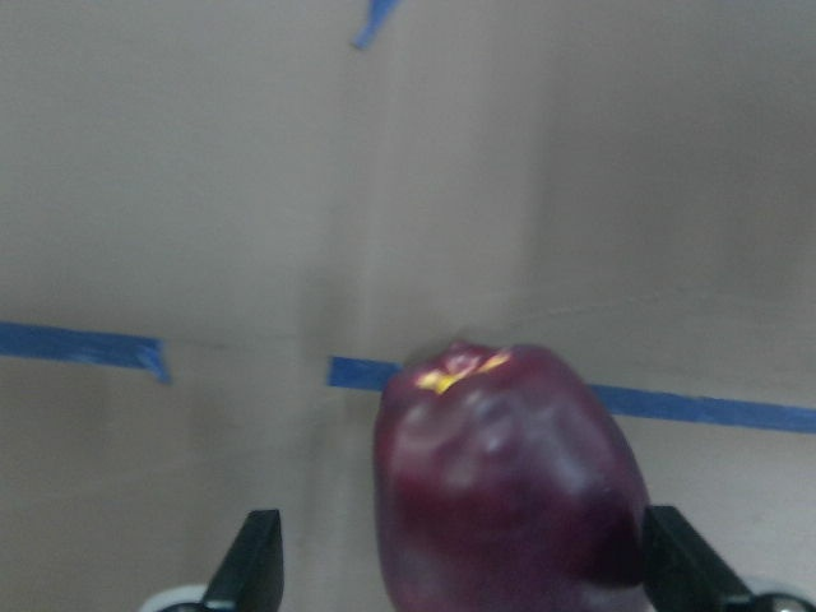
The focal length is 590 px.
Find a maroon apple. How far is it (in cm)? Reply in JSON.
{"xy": [511, 496], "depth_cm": 16.3}
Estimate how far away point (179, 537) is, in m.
0.19
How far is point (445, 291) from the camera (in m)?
0.19
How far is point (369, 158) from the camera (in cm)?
18.3
